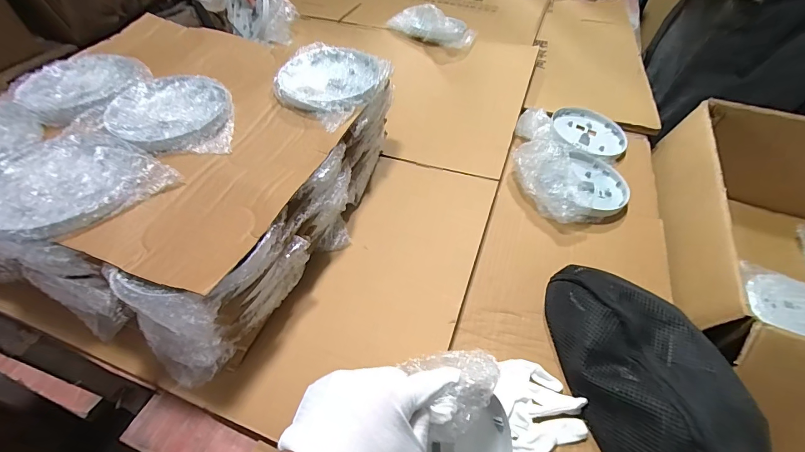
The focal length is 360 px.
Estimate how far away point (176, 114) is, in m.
0.436
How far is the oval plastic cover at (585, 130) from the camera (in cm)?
66.7
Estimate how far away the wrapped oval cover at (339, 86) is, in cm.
48.9
